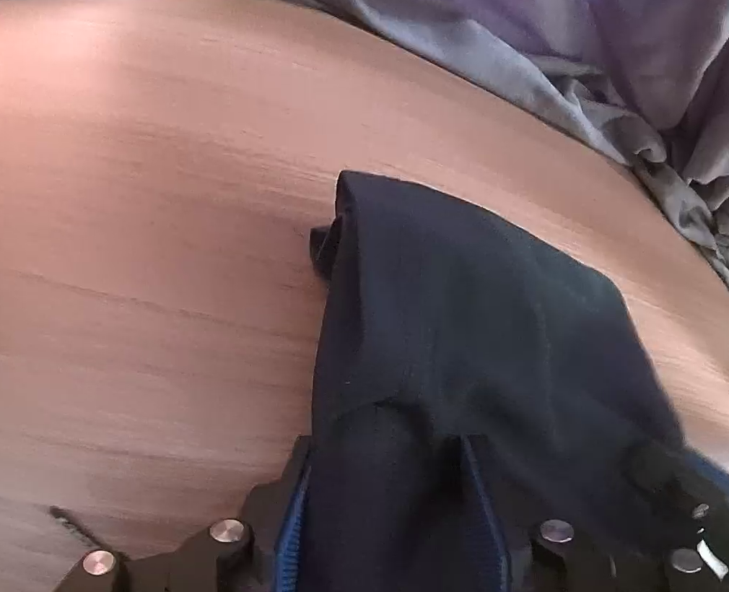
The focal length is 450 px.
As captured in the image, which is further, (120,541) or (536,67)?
(536,67)

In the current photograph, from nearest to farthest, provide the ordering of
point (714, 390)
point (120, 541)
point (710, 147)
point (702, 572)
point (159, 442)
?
point (702, 572), point (120, 541), point (159, 442), point (714, 390), point (710, 147)

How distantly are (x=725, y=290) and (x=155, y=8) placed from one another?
2.069 feet

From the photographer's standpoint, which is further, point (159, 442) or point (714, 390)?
point (714, 390)

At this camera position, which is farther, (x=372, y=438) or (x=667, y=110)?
(x=667, y=110)

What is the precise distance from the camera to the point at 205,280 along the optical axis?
0.511ft

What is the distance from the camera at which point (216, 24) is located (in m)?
0.243

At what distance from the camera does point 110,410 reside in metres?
0.119

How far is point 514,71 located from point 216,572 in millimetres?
385

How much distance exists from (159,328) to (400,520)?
0.322 feet

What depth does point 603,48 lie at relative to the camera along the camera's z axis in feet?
1.121

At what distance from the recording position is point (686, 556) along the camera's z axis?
0.187ft

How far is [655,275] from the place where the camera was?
0.316m

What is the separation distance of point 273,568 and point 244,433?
69 mm

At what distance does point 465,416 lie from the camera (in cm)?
14.1

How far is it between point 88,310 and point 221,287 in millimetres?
50

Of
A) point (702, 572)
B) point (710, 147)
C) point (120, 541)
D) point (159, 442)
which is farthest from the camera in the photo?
point (710, 147)

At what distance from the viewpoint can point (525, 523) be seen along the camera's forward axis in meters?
0.078

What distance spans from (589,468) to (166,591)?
0.150m

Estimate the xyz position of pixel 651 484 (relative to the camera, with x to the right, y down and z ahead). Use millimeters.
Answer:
(108, 70, 131)

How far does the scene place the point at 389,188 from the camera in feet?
0.558

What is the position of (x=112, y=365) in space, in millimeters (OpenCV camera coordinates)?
(-82, 21, 126)

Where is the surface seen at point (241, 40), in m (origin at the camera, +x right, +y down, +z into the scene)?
(-0.080, -0.163, 0.243)
